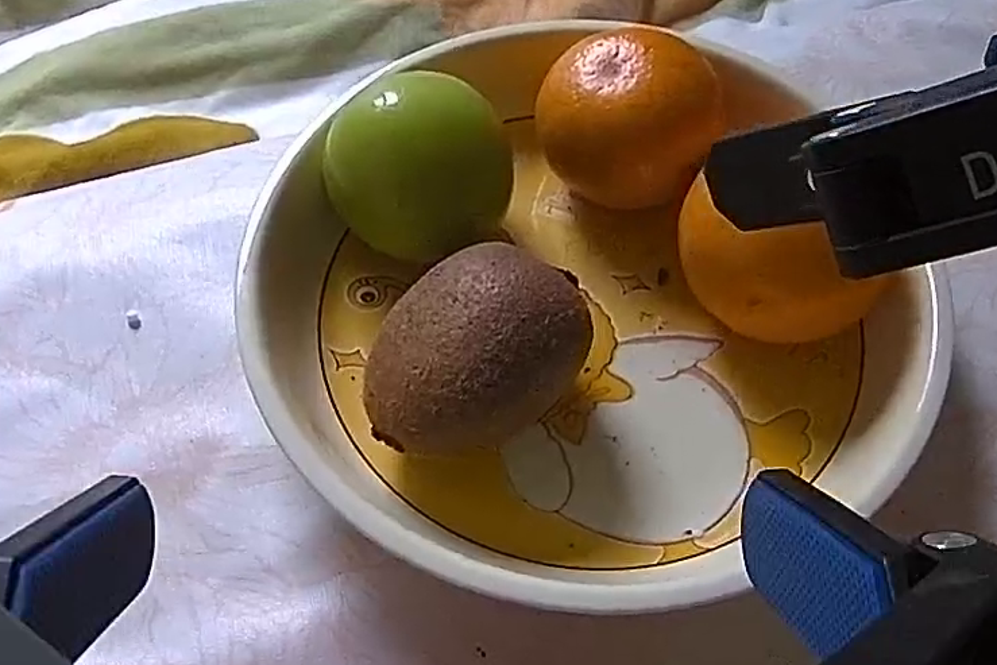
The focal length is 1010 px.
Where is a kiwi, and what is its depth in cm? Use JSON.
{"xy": [474, 355], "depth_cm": 24.1}
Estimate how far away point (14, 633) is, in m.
0.079
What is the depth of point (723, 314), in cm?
26.8
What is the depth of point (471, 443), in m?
0.247
